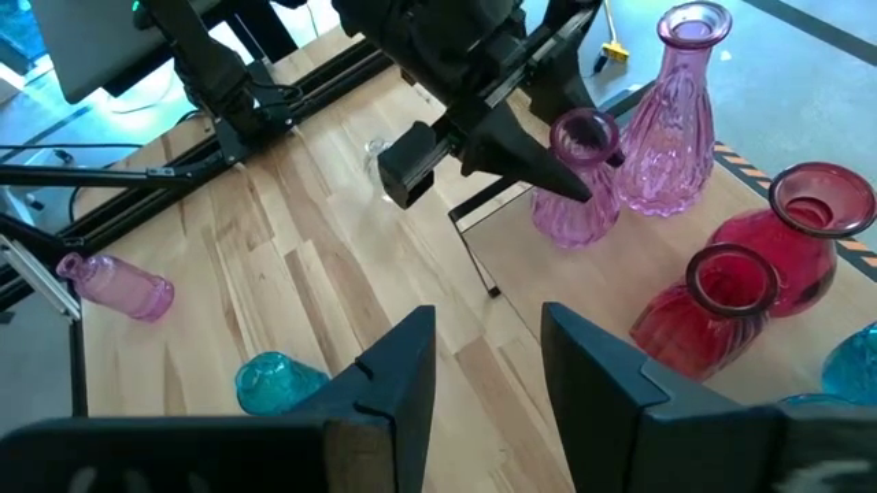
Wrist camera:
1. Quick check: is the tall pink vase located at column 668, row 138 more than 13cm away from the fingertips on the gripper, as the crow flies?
Yes.
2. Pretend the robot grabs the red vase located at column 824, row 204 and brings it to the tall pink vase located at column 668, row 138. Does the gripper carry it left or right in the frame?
left
